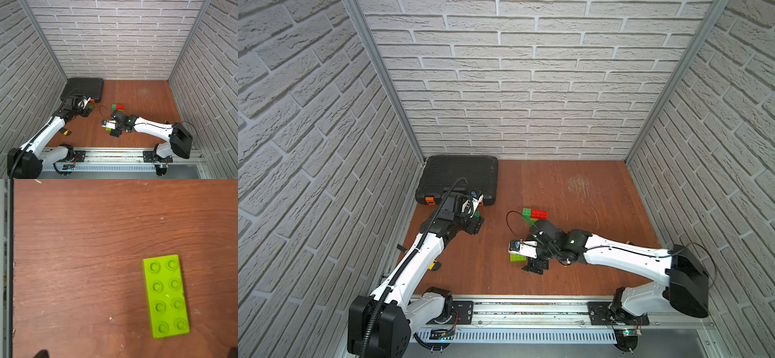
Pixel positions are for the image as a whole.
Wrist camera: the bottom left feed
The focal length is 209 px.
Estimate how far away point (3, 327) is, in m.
0.183
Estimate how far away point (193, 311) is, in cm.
20.1
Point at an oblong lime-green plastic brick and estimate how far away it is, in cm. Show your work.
Pixel: (166, 296)
Opposite edges: (148, 299), (183, 293)
Apparent span = √((183 - 148)² + (299 - 293)²) = 36 px
True span ≈ 3.4 cm
Depth = focal length · true span / apparent span = 209 · 3.4 / 36 = 19.7 cm
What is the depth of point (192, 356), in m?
0.195
